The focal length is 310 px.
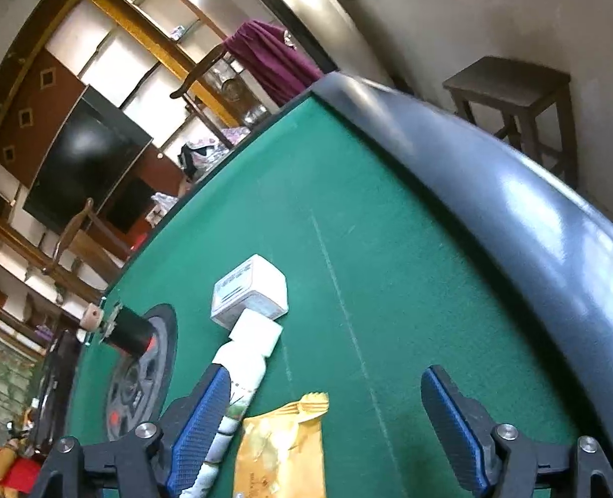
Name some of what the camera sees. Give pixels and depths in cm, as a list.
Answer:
- yellow packet (285, 460): 11.5 cm
- padded dark rail (555, 220): 12.1 cm

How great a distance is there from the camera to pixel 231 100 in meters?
1.13

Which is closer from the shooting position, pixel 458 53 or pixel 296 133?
pixel 296 133

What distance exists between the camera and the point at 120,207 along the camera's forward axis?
220.9 centimetres

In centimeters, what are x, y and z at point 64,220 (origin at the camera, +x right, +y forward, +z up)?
(-205.4, 202.6, 31.6)

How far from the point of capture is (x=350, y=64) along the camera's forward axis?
61.76 inches

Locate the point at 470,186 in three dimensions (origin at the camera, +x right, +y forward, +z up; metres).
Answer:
(0.101, 0.171, 0.042)

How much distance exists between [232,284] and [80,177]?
8.048ft

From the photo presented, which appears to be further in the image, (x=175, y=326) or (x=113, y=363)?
(x=113, y=363)

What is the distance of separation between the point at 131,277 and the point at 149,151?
181.5cm

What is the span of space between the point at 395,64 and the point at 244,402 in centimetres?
193.5

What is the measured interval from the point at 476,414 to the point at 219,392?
0.284 feet

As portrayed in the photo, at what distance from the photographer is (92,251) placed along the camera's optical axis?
3.596ft

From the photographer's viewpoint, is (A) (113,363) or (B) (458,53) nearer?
(A) (113,363)

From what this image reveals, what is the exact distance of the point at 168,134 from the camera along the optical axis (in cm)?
202.0

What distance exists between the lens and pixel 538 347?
10.1cm

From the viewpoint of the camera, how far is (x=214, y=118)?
1994 mm

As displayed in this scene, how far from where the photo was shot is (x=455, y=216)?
0.17 metres
